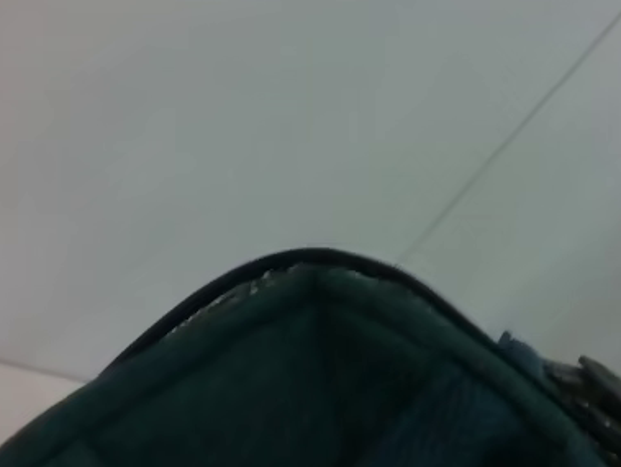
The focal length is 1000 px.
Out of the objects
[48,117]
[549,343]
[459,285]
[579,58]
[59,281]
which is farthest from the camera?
[549,343]

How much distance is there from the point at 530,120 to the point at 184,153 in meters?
0.276

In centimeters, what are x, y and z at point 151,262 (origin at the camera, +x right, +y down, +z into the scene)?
(-8.1, 1.5, 51.7)

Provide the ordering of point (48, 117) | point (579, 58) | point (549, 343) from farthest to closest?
1. point (549, 343)
2. point (579, 58)
3. point (48, 117)

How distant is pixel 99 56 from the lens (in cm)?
41.5

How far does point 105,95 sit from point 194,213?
100mm

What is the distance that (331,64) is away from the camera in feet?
1.653

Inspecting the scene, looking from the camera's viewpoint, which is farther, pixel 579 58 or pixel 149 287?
pixel 579 58

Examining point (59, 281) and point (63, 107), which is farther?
point (59, 281)

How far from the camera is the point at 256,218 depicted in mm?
546

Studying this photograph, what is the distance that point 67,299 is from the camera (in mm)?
498

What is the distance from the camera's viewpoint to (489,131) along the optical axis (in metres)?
0.636

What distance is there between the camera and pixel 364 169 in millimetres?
578

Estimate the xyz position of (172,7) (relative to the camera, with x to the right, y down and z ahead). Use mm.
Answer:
(-57, -94, 421)

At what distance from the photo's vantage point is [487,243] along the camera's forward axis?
73.3 cm

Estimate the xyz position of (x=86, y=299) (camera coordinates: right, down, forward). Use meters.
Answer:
(-0.111, 0.033, 0.505)

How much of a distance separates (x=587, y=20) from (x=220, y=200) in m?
0.273

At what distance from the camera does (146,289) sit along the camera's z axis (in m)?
0.529

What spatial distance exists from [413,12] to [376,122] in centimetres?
6.8

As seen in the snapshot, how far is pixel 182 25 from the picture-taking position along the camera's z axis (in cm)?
43.0

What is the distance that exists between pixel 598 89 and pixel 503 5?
163 mm

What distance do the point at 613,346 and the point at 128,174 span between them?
74.7 centimetres
